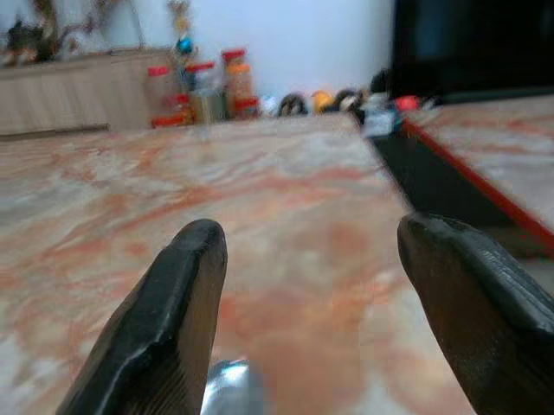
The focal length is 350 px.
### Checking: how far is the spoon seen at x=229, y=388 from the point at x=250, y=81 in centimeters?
121.2

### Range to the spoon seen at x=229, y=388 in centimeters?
16.4

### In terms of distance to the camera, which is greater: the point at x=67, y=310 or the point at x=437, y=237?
point at x=67, y=310

